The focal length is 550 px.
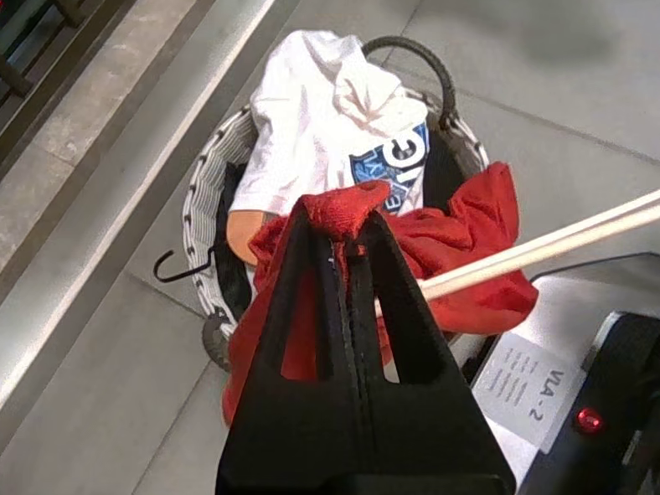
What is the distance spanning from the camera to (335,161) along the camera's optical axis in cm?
65.1

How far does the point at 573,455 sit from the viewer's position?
60.8cm

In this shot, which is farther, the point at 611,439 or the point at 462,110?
the point at 462,110

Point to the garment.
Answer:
(473, 244)

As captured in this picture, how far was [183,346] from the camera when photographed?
3.133 feet

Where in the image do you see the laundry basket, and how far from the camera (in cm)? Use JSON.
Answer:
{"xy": [201, 201], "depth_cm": 68.0}

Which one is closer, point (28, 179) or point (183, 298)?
point (28, 179)

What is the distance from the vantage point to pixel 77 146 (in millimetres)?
771

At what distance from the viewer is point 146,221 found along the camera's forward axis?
3.311 feet

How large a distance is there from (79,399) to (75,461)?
4.08 inches

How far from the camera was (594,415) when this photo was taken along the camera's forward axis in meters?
0.616

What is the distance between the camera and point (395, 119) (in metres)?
0.643

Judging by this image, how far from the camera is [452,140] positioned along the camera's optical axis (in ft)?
2.165

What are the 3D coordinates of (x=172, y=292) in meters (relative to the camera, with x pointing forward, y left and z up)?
(0.987, 0.290, -0.084)

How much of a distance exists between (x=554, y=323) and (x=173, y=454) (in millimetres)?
631

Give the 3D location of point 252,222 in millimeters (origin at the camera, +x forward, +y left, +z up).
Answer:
(640, 92, 30)

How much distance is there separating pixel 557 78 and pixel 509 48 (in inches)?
4.31

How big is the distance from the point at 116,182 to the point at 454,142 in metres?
0.561

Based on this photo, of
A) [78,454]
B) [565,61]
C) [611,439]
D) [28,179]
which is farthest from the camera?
[565,61]
